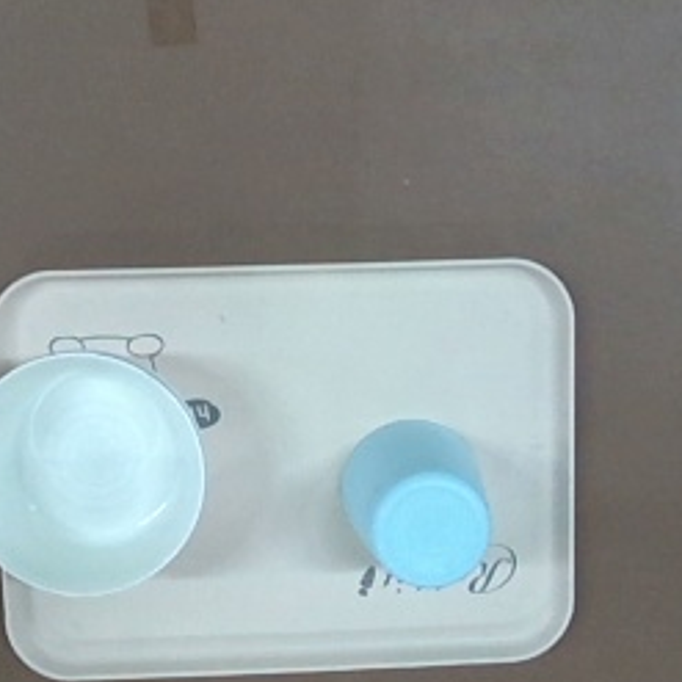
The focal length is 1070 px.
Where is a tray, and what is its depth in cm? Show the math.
Location: (288, 360)
Opposite edges: (278, 268), (289, 668)
Apparent span = sqrt((289 - 278)^2 + (668 - 268)^2) = 400 px
Real span ≈ 21.9 cm
Depth = focal length * real span / apparent span = 1070 * 21.9 / 400 = 58.6 cm
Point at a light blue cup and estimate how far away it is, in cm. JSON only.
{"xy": [410, 479], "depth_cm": 49.0}
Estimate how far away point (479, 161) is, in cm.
56.2
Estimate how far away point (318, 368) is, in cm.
56.9
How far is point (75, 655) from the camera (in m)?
0.58
